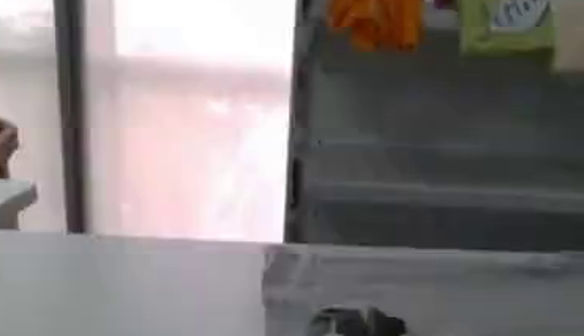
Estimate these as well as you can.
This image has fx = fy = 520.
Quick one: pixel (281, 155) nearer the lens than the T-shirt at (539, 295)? Nope.
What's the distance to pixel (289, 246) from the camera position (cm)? 54.1
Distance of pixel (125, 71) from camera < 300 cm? Yep.
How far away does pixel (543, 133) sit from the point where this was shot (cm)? 142.5
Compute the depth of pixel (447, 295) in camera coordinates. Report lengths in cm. 44.6
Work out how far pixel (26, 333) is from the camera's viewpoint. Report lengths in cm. 36.7
